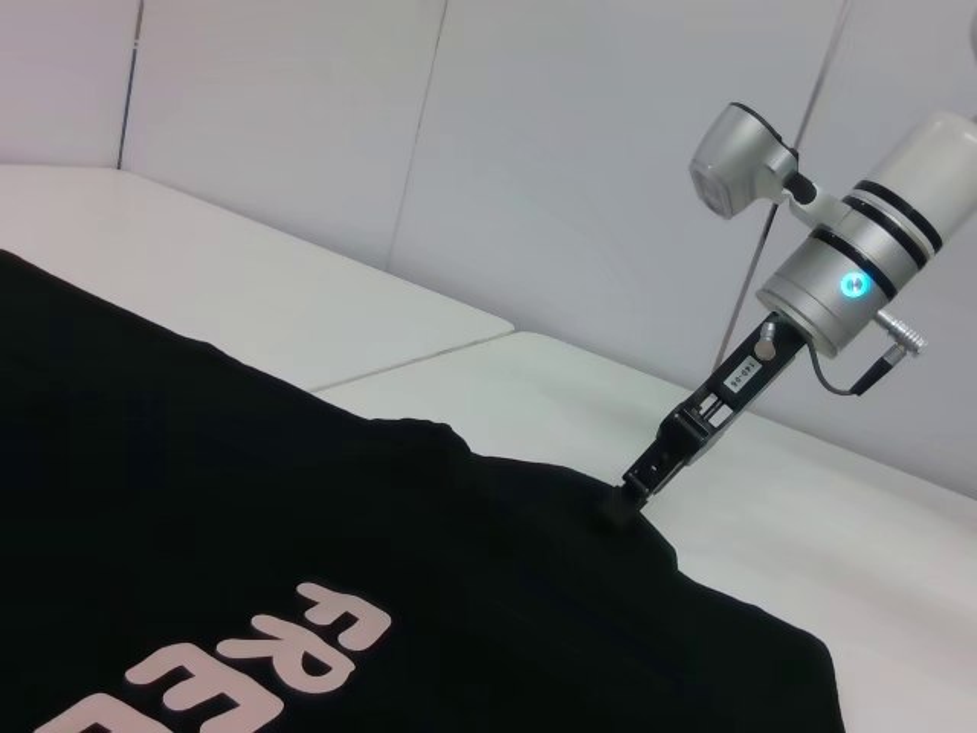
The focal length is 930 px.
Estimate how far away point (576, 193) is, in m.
0.874
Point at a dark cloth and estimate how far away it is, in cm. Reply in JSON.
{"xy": [180, 487], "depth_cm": 46.1}
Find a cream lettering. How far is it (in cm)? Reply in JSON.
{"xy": [293, 642], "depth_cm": 37.0}
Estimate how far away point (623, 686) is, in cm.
39.5
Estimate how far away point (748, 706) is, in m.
0.404
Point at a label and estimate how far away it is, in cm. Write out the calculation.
Position in the image: (748, 370)
Edges: (728, 388), (756, 360)
Span in pixels = sqrt((756 - 728)^2 + (388 - 360)^2) = 40 px
Physical span: about 2.0 cm
Distance = focal length * physical span / span in pixels = 930 * 2.0 / 40 = 46.5 cm
